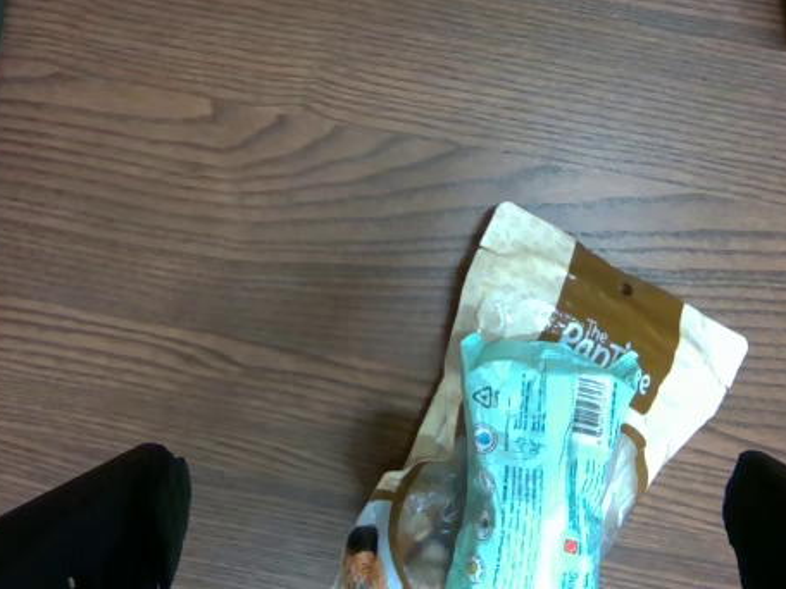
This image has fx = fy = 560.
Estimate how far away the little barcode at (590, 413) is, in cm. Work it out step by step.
True size ≈ 2.6 cm
Edges: (587, 441), (595, 379)
Size in pixels = √((595 - 587)² + (441 - 379)²) = 63 px
Depth = focal length · true size / size in pixels = 560 · 2.6 / 63 = 23.1 cm
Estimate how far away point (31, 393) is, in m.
0.298
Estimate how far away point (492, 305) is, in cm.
26.2
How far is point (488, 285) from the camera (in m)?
0.263
